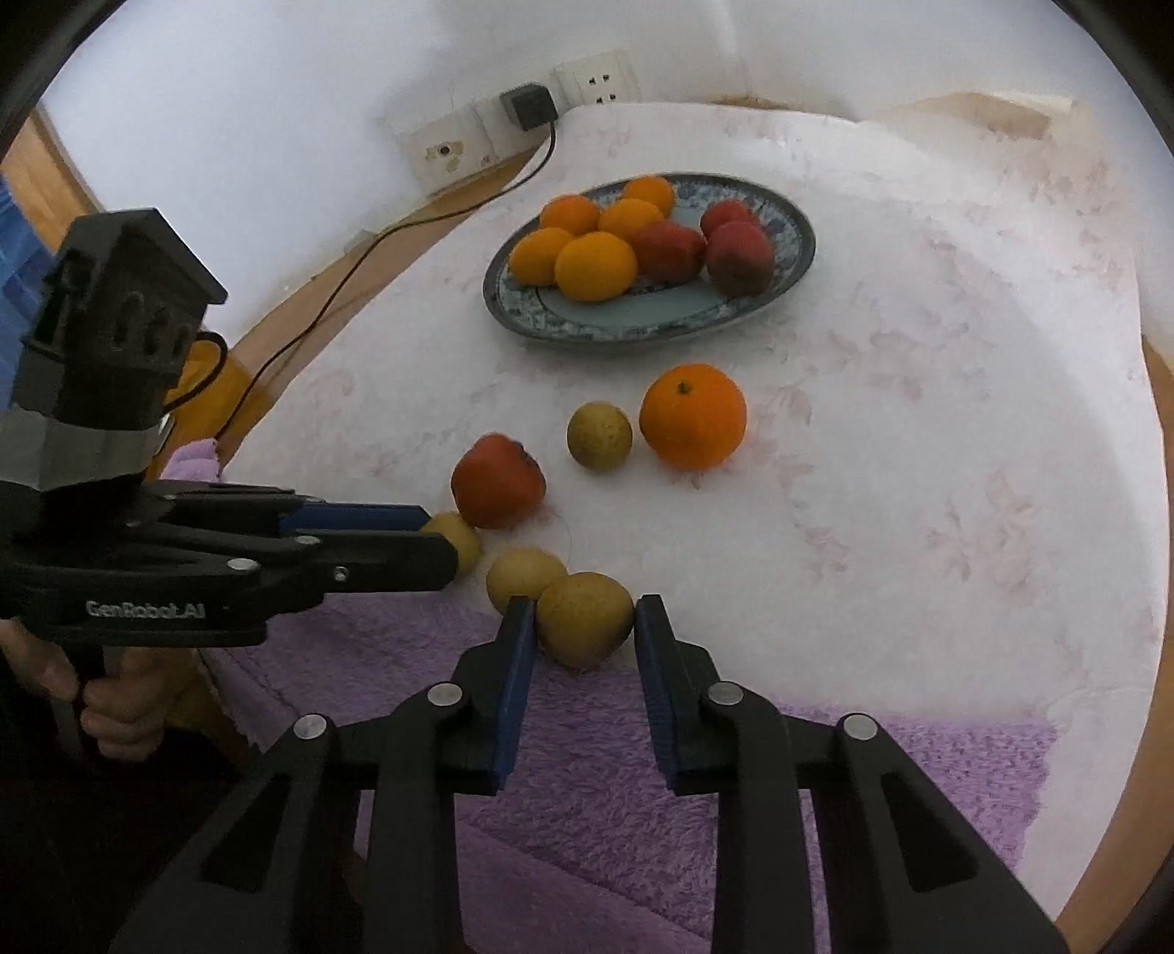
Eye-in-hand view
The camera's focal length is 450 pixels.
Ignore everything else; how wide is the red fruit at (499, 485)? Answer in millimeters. I'd estimate 31 millimeters.
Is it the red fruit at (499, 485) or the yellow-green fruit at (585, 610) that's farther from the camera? The red fruit is more distant.
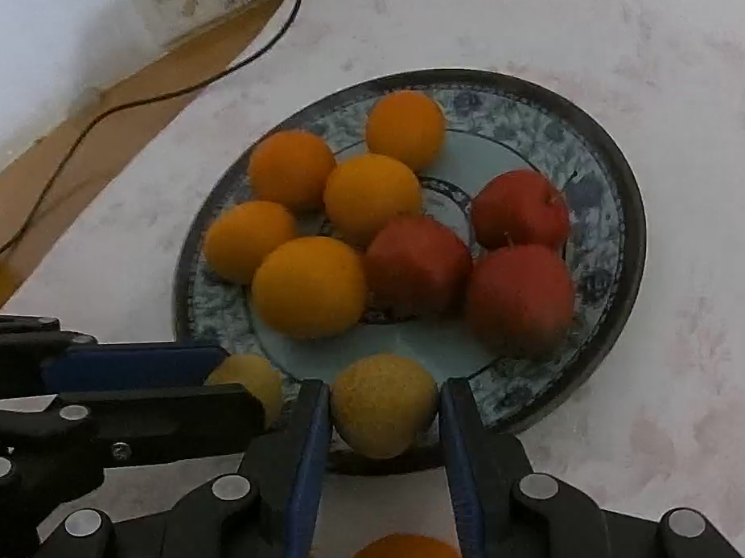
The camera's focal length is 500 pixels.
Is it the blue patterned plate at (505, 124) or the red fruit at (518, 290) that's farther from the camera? The blue patterned plate is more distant.
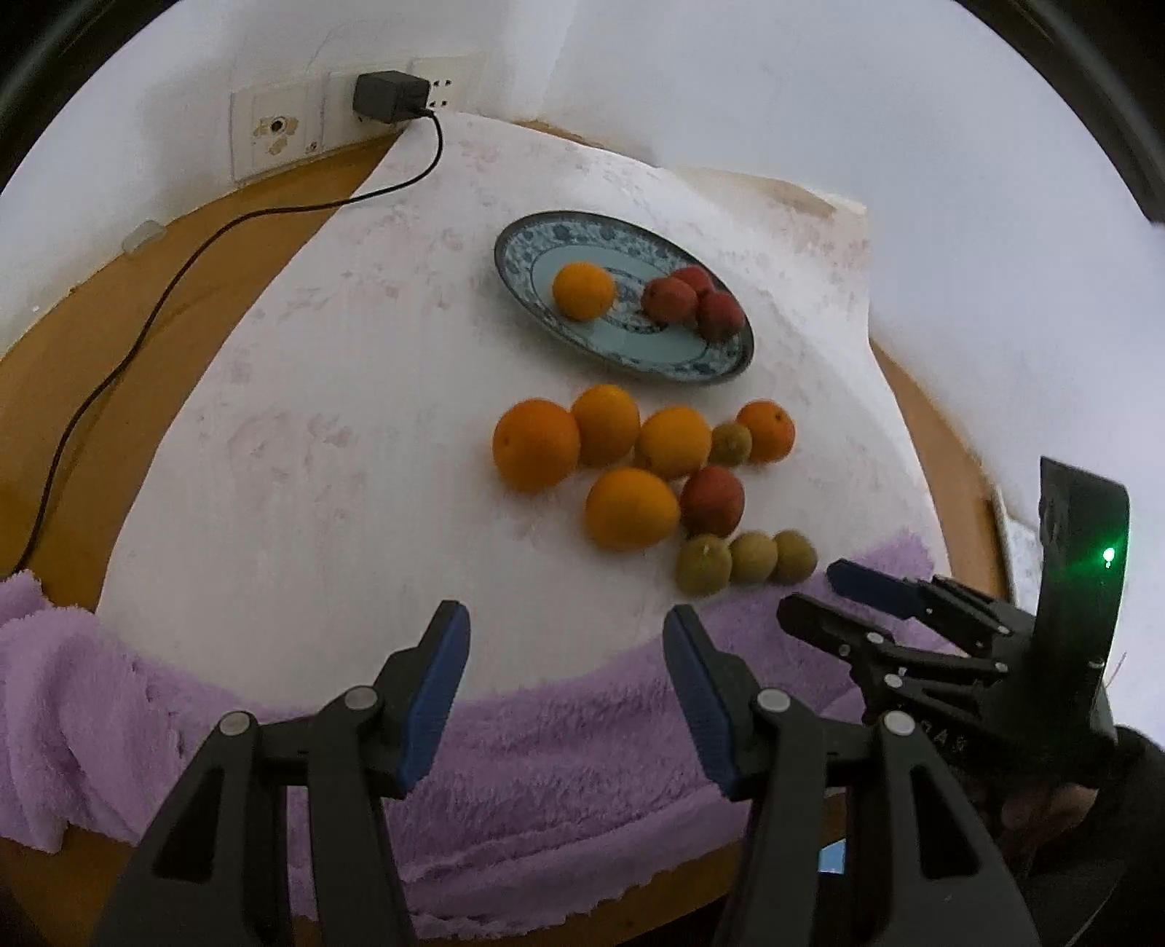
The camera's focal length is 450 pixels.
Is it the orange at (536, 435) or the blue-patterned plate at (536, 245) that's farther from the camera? The blue-patterned plate is more distant.
